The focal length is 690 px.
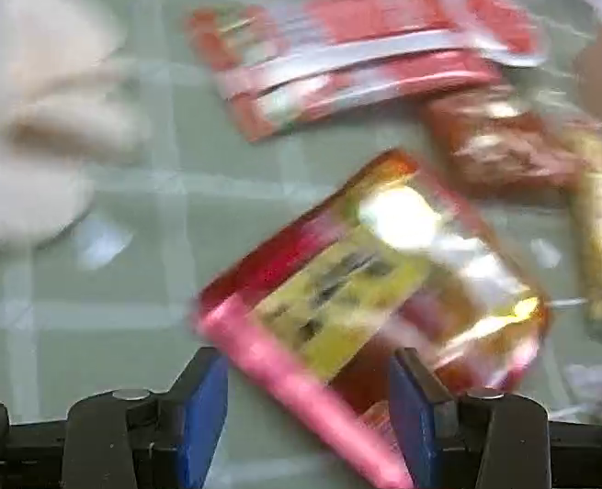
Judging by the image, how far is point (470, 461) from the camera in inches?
3.84

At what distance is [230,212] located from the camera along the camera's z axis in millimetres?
229

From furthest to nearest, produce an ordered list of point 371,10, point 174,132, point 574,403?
point 371,10 → point 574,403 → point 174,132

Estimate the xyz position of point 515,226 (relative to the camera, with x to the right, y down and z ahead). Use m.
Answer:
(0.096, -0.008, 0.299)

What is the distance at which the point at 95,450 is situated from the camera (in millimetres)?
84

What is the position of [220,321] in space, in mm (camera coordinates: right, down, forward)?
(-24, 23, 200)

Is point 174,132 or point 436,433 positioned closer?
point 436,433

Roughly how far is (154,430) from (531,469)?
0.05m

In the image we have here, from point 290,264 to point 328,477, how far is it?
6.6cm

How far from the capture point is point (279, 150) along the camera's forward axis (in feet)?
0.83

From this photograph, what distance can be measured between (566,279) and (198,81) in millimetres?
185

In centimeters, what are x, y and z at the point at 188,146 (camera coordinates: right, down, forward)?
(-3.8, -3.4, 23.2)

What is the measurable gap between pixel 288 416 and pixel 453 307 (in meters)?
0.07

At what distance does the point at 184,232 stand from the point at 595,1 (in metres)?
0.42

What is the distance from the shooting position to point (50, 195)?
0.20 metres

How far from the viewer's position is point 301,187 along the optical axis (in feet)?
0.81

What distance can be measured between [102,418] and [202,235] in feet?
0.42

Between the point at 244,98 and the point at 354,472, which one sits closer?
the point at 354,472

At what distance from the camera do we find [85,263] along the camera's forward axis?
0.20 meters

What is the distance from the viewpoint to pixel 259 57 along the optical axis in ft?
0.87

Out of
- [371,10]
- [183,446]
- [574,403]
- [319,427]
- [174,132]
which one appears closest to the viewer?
[183,446]

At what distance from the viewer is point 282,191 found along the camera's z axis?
0.797 feet

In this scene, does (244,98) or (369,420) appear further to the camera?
(244,98)
